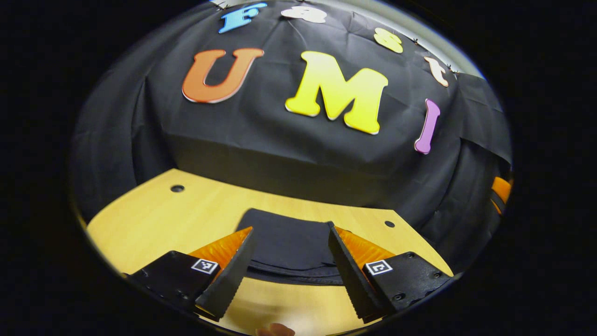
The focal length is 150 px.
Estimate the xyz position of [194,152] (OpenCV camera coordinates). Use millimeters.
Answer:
(-381, -75, 454)

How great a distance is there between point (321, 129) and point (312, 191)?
25.4 centimetres

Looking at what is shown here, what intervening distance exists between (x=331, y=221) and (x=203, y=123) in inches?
22.94

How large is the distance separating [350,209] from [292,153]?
357 millimetres

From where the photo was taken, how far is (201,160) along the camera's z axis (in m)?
0.47

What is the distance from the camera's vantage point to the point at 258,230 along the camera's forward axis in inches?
13.51

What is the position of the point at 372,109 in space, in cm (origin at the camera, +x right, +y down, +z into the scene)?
(27.0, -24.8, 44.6)

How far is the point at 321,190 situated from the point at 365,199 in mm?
210

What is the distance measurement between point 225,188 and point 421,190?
0.92 metres

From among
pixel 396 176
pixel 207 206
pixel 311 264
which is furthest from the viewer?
pixel 396 176

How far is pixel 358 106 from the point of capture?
0.44 m

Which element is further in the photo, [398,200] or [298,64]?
[398,200]

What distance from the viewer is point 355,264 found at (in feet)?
0.24

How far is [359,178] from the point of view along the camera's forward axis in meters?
0.53

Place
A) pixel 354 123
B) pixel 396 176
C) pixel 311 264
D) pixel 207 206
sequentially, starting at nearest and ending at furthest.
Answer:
pixel 311 264 → pixel 207 206 → pixel 354 123 → pixel 396 176

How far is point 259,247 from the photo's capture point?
0.934 ft

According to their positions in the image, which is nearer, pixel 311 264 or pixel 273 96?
pixel 311 264

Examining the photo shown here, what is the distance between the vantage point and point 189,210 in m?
0.33

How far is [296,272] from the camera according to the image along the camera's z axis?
23.1 cm

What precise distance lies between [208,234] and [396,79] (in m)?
0.90

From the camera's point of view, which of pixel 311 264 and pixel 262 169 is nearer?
pixel 311 264

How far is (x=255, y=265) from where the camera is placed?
22.7cm

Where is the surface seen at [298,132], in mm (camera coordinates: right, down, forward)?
(5, -137, 453)
